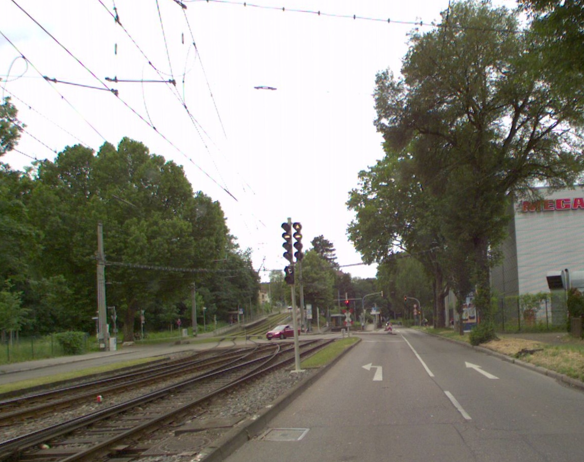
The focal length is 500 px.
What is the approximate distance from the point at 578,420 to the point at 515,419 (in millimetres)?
879

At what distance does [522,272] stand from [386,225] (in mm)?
15067

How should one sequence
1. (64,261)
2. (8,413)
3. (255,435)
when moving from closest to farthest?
(255,435) < (8,413) < (64,261)

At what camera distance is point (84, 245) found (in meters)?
53.5

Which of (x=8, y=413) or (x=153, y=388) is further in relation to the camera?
(x=153, y=388)

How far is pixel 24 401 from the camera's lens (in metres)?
12.2

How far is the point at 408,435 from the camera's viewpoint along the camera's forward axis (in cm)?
600

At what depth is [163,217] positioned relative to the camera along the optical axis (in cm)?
5809

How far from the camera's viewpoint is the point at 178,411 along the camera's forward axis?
8564mm

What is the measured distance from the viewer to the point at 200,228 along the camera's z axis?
193 feet

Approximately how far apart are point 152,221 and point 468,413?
50.3m

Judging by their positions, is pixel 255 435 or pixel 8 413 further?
pixel 8 413

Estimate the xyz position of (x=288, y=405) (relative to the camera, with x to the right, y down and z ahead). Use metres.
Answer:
(-0.04, 3.12, 8.76)

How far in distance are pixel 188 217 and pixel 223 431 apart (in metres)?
52.8

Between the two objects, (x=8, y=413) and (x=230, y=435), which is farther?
(x=8, y=413)

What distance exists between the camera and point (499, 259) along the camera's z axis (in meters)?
40.7

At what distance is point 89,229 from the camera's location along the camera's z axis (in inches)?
2207

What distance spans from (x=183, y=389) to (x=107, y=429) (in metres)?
4.88

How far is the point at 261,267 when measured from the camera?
4479 centimetres

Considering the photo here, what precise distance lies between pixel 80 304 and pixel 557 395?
180 ft

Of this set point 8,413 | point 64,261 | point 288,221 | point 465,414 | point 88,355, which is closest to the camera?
point 465,414

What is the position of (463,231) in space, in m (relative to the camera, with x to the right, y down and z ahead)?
(8.45, -0.04, 23.62)

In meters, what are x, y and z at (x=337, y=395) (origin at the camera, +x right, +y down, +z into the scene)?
(0.94, 3.29, 9.68)
